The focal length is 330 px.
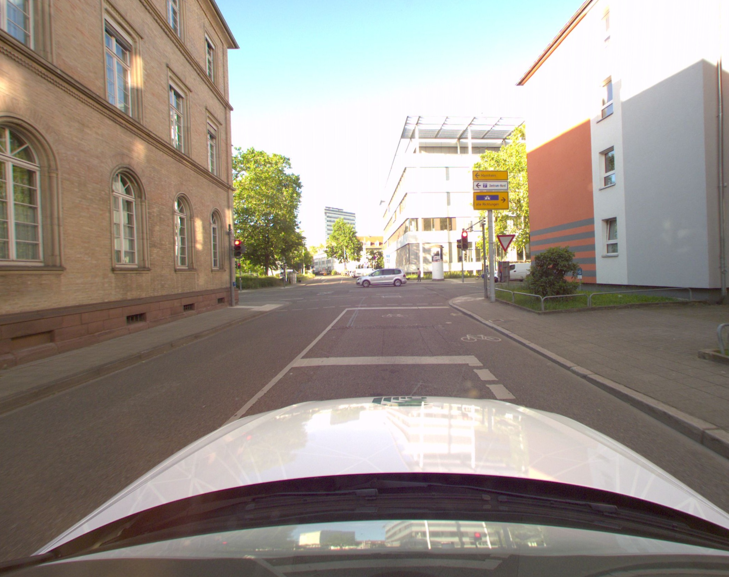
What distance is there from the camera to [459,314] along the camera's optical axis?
1143 cm

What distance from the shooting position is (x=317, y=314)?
1287 centimetres

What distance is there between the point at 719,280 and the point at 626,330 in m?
5.46

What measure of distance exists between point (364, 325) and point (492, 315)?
4.15 metres

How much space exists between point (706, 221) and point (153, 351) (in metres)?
15.0

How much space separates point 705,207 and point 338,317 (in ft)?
38.1

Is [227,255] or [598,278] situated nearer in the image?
[598,278]

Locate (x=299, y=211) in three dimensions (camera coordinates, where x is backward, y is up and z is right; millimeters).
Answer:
(-38931, 8809, -7207)

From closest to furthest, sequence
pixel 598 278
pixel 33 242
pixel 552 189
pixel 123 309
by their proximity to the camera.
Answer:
pixel 33 242
pixel 123 309
pixel 598 278
pixel 552 189

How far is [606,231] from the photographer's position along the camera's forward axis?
1285 cm

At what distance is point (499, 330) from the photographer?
817 cm

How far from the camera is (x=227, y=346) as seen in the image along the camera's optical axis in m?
8.24

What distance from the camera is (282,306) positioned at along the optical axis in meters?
17.5

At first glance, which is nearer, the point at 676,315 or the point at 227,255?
the point at 676,315

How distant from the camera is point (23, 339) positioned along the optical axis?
7031 millimetres

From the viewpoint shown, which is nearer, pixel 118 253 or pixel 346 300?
pixel 118 253

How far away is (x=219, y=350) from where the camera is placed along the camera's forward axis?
7.84 m

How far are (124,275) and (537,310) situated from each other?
39.0 feet

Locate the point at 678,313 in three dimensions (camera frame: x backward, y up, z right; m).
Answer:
(-7.88, -0.65, 8.11)

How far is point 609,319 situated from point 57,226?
12906 millimetres

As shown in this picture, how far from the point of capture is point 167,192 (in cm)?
1199

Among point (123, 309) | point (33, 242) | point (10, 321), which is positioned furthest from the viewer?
point (123, 309)

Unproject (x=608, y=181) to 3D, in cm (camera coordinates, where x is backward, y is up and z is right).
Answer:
(-1276, 437, 1022)
